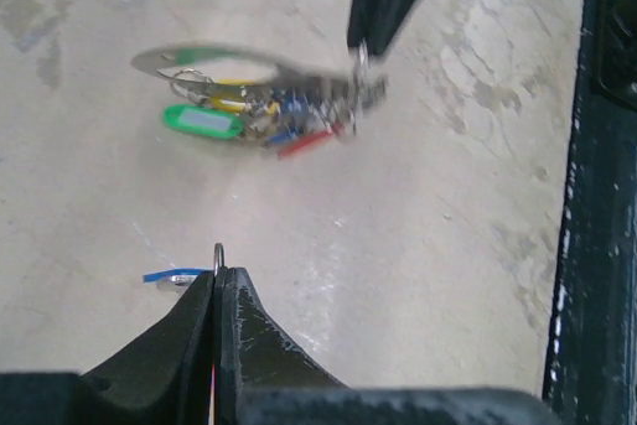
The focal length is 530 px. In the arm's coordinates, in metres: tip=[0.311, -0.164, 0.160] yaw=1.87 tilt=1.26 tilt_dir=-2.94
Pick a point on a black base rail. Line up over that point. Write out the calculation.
Black base rail: pixel (617, 262)
Where the gripper would land: (156, 342)
Gap right in the picture ≈ 0.349 m
Gap up in the picture ≈ 0.072 m
Picture right, in the arm's axes = (cos(yaw), sin(yaw)) = (cos(1.87), sin(1.87)) = (-0.295, 0.956)
Picture up, in the arm's axes = (-sin(yaw), cos(yaw)) = (-0.956, -0.295)
Move = gap right × picture right + gap up × picture up = 0.349 × (-0.295, 0.956) + 0.072 × (-0.956, -0.295) = (-0.172, 0.312) m
Target = tip + move = (0.311, -0.164) + (-0.172, 0.312) = (0.139, 0.148) m
Length of the move = √((-0.172)² + 0.312²) = 0.356 m
Already lined up (within 0.02 m)? 0.356 ≥ 0.02, so no
